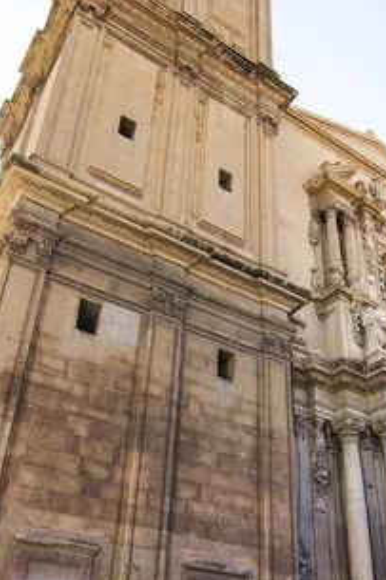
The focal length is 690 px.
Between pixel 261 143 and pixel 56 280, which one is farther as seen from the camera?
pixel 261 143

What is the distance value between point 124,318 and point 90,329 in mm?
796

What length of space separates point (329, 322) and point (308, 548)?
6.84 m

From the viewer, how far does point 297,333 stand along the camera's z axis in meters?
18.8

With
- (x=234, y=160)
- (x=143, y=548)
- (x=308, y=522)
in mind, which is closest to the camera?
(x=143, y=548)

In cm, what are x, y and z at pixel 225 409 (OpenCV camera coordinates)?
(69, 254, 1454)

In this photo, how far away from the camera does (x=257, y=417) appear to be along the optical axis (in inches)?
589

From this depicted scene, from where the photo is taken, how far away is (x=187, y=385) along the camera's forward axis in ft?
46.8

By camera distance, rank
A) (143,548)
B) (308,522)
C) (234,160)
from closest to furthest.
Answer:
(143,548) → (308,522) → (234,160)

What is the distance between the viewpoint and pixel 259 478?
14086 millimetres

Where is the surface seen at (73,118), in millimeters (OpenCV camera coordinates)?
(-2781, -3966, 16416)

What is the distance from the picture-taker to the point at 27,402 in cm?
1194

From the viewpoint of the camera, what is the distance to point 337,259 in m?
21.2

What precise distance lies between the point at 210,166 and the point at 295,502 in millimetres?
9095

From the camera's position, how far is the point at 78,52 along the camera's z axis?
58.2 feet

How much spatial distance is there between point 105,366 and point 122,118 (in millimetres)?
7256

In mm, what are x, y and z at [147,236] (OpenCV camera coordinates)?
(-988, -1146, 15175)

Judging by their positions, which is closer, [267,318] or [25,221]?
[25,221]

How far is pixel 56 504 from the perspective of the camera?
11303 millimetres

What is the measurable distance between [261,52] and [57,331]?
14407 mm

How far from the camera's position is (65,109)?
54.0ft

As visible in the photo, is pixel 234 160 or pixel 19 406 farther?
pixel 234 160

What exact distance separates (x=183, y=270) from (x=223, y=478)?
464cm
